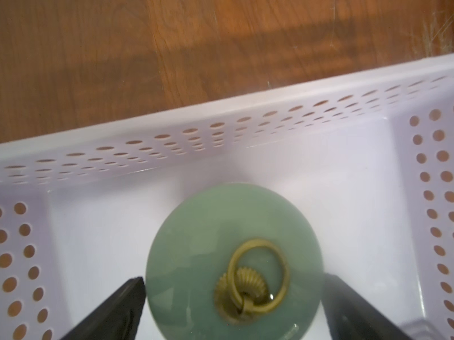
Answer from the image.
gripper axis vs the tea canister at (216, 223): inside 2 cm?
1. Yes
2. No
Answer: 2. No
